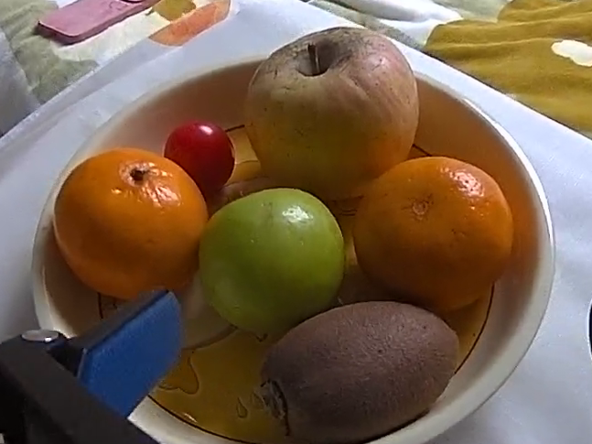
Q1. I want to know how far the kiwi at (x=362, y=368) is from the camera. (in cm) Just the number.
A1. 20.3

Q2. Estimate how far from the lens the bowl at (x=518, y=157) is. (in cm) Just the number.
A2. 27.3

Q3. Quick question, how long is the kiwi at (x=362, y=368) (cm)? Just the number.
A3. 6.3

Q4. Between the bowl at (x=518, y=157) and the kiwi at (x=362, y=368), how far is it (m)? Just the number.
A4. 0.113

